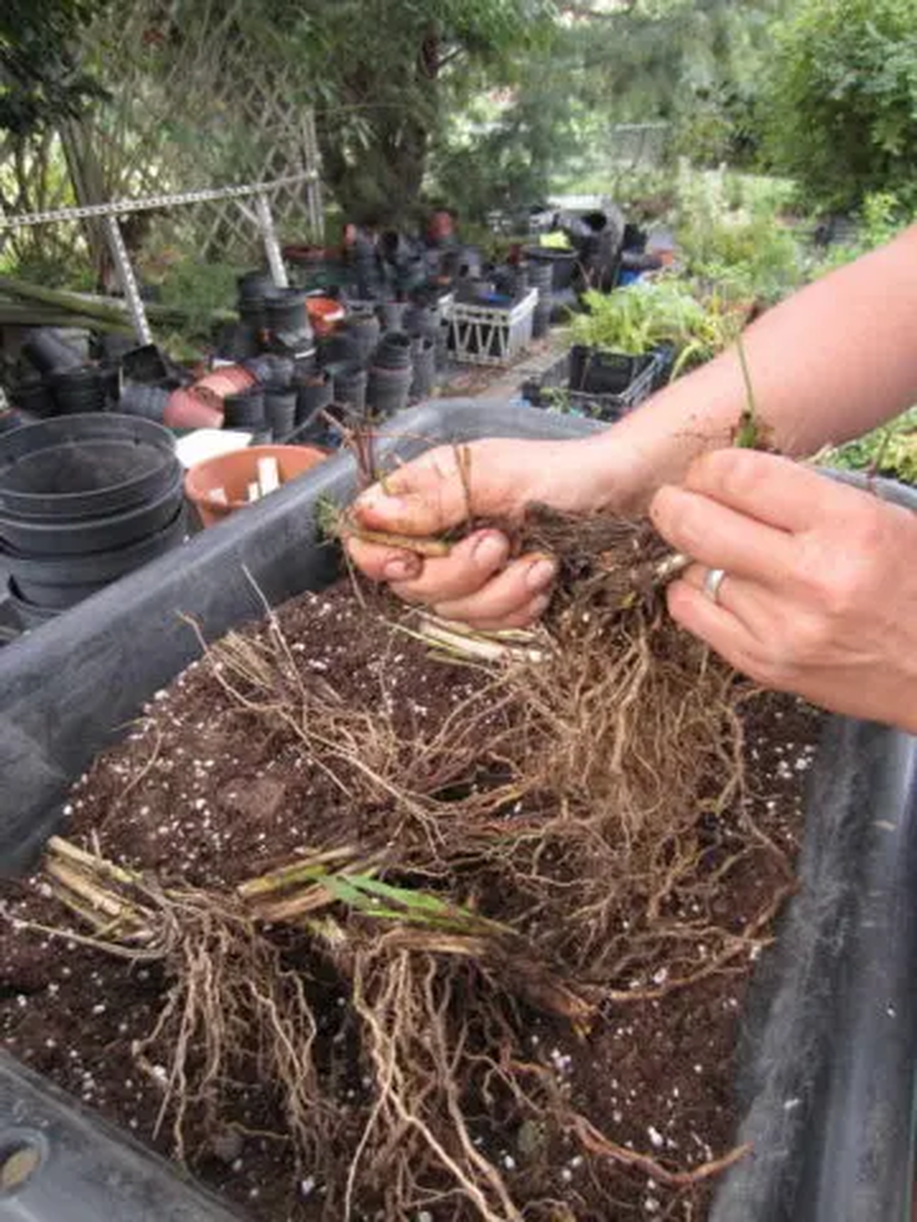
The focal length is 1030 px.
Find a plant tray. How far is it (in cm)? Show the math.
Location: (592, 400)
Edge pixels: (523, 395), (663, 380)
Apparent size = √((663 − 523)² + (395 − 380)²) = 141 px
Real size ≈ 33.2 cm
Distance = focal length × real size ÷ apparent size = 1030 × 33.2 ÷ 141 = 242.5 cm
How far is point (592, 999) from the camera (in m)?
0.92
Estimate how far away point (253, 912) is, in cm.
94.0
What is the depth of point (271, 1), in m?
3.47
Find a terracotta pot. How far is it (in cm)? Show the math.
Location: (240, 477)
Edge pixels: (189, 497), (324, 451)
Apparent size = √((324 − 189)² + (497 − 451)²) = 143 px
Real size ≈ 21.7 cm
Distance = focal length × real size ÷ apparent size = 1030 × 21.7 ÷ 143 = 156.3 cm
